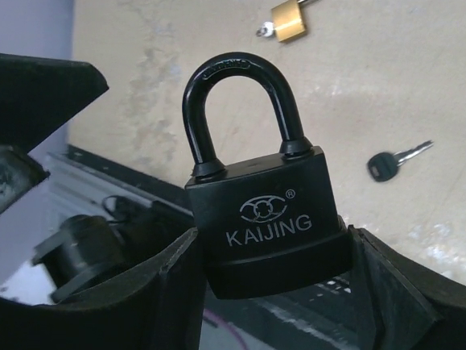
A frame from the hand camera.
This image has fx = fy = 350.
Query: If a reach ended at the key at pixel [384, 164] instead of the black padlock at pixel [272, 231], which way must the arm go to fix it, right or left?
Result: left
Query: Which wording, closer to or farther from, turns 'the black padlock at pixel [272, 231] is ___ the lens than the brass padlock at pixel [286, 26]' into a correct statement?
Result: closer to
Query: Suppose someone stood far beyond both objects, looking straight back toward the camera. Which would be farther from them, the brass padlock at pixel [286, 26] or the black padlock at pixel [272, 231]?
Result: the black padlock
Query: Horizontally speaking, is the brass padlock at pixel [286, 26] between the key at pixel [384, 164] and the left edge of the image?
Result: yes
